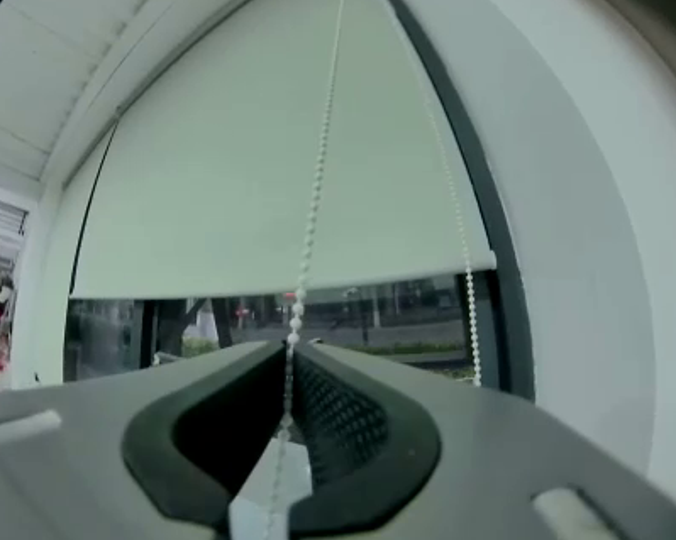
What's the as-the-crow-flies distance from point (x=58, y=215) to point (x=155, y=336) in cm? Format: JSON
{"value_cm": 245.2}
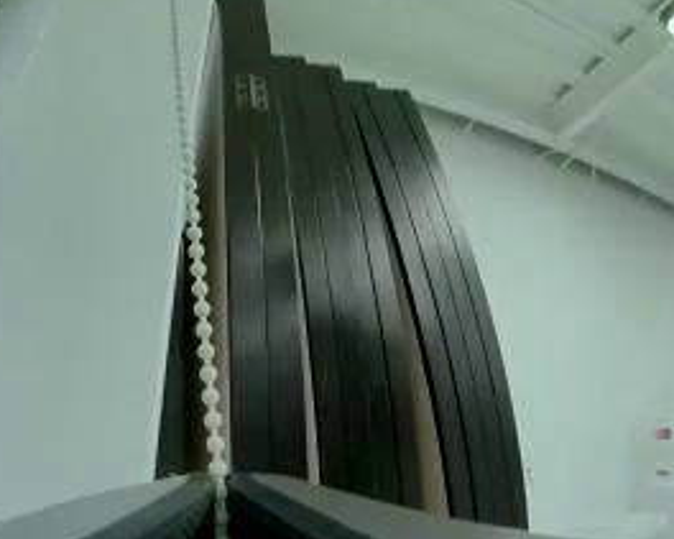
What's the as-the-crow-flies distance from point (x=243, y=402) to point (x=488, y=31) in cm? Format: JSON
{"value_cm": 208.0}
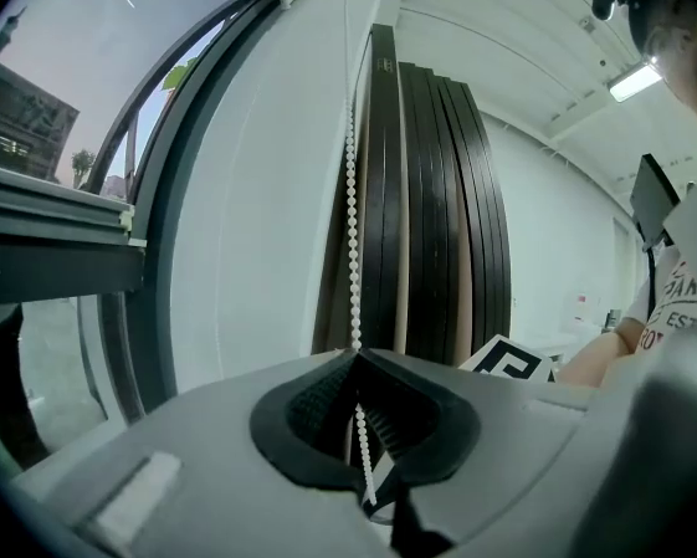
What's the as-the-crow-flies distance from point (x=426, y=158) to point (x=336, y=143) in cm? Format: JSON
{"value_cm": 28.1}
